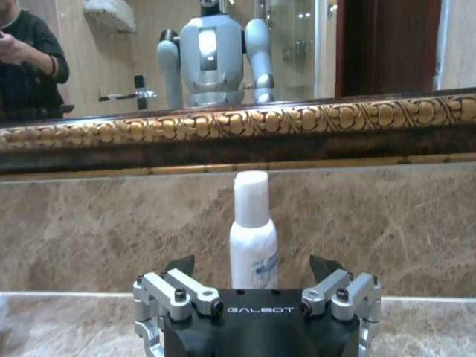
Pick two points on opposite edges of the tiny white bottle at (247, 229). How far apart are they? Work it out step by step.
Physical size ≈ 3.5 cm
Opposite edges: (230, 229), (275, 229)
Size in pixels = 275 - 230 = 45 px
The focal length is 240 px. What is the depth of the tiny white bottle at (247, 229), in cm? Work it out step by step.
Distance from the camera = focal length * physical size / size in pixels = 240 * 3.5 / 45 = 18.7 cm
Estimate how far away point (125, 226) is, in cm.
31.5
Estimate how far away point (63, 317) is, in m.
0.298
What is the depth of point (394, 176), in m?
0.272
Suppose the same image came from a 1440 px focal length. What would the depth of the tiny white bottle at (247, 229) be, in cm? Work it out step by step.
Distance from the camera = focal length * physical size / size in pixels = 1440 * 3.5 / 45 = 112.0 cm
